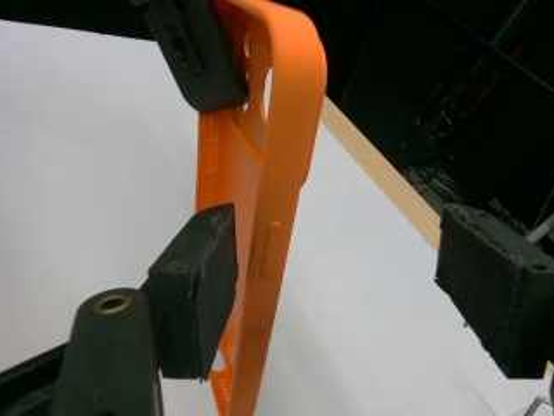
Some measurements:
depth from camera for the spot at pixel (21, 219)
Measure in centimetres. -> 27.4 cm
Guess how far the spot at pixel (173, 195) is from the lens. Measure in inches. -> 13.3 in
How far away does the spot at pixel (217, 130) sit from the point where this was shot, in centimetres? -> 15.6 cm
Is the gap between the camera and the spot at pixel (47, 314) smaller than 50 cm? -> Yes
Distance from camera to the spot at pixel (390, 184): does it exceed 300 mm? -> Yes
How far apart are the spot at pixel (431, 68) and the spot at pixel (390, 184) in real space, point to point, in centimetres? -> 111.4 cm
